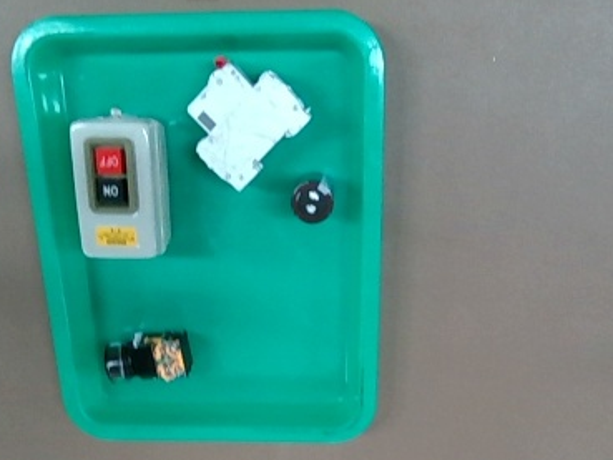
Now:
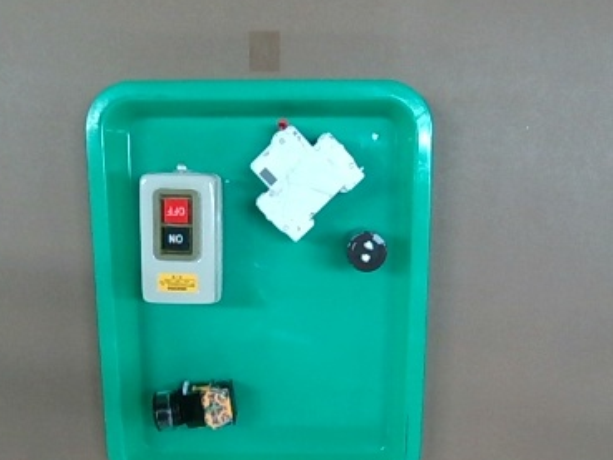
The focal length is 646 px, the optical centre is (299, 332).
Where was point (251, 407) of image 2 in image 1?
[206, 358]
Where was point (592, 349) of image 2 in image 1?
[559, 299]
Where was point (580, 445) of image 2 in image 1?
[545, 397]
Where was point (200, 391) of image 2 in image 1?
[151, 343]
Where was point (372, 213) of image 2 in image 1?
[325, 156]
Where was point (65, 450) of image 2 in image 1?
[25, 399]
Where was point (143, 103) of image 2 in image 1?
[71, 40]
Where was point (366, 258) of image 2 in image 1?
[311, 209]
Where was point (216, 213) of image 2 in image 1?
[153, 162]
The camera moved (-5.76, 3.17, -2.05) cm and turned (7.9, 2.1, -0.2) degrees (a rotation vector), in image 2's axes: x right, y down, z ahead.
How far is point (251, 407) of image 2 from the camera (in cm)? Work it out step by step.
Same point in image 1: (206, 358)
Lens distortion: small
Corrected for the turn = (206, 358) rotated by (-7.9, -2.1, 0.2) degrees = (180, 448)
Parallax in x = 180 - 251 = -71 px
Pixels from centre = 180 - 299 = -119 px
Depth = (focal length * move right - pixels from centre * move ahead) / parallax = (646 * (-5.76) - (-119) * (-2.05)) / (-71) = (-3720.96 - 243.95) / (-71) = -3964.91 / (-71) = 55.8 cm
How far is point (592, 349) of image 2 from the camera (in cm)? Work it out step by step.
Same point in image 1: (559, 299)
Lens distortion: small
Corrected for the turn = (559, 299) rotated by (-7.9, -2.1, 0.2) degrees = (532, 389)
Parallax in x = 532 - 592 = -60 px
Pixels from centre = 532 - 299 = 233 px
Depth = (focal length * move right - pixels from centre * move ahead) / parallax = (646 * (-5.76) - 233 * (-2.05)) / (-60) = (-3720.96 - (-477.65)) / (-60) = -3243.31 / (-60) = 54.1 cm
